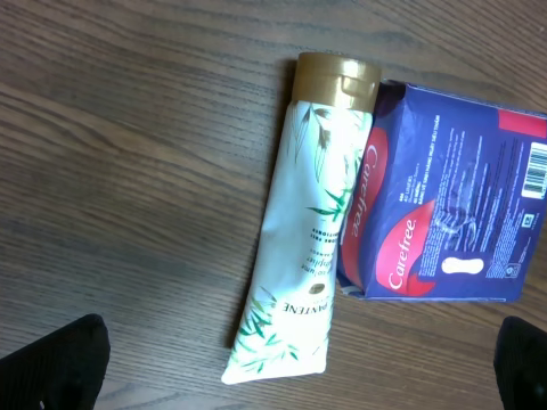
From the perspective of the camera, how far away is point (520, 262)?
0.731ft

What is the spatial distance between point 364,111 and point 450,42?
0.11 meters

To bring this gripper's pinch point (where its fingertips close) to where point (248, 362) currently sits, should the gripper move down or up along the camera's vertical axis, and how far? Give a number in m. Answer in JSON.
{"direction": "down", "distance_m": 0.066}

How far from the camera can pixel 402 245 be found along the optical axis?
0.664 feet

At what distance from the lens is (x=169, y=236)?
23.6 centimetres

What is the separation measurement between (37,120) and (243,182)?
11.8 centimetres

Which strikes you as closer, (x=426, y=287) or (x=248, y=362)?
(x=426, y=287)

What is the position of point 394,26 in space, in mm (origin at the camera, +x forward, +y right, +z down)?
(234, 79, -115)

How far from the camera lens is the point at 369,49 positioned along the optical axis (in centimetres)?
23.4

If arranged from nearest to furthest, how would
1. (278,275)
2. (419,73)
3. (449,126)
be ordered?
(449,126) < (278,275) < (419,73)

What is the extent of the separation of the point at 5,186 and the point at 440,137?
24.1 cm

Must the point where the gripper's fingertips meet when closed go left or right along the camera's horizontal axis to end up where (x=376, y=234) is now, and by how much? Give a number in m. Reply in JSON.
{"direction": "right", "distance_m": 0.052}

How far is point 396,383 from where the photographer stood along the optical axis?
0.960 ft

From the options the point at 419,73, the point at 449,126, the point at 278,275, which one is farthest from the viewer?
the point at 419,73

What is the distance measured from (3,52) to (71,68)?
0.104ft

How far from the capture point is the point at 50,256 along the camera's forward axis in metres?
0.23

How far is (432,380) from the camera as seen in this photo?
0.30 metres

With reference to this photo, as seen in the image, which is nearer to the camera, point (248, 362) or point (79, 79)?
point (79, 79)

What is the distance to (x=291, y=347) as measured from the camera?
0.23 metres

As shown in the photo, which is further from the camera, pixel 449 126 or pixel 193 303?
pixel 193 303

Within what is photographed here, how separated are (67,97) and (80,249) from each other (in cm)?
8.8

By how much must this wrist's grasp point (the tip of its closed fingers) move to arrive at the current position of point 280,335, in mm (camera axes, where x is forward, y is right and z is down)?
(132, 0, 46)

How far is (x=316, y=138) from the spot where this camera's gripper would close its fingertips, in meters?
0.12

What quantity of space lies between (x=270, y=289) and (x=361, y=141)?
100mm

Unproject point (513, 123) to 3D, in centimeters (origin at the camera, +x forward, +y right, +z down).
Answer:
(20.2, 13.8, -4.7)

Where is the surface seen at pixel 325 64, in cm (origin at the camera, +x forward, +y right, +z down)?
(18.5, 2.6, -7.1)

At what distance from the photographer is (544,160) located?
0.686 ft
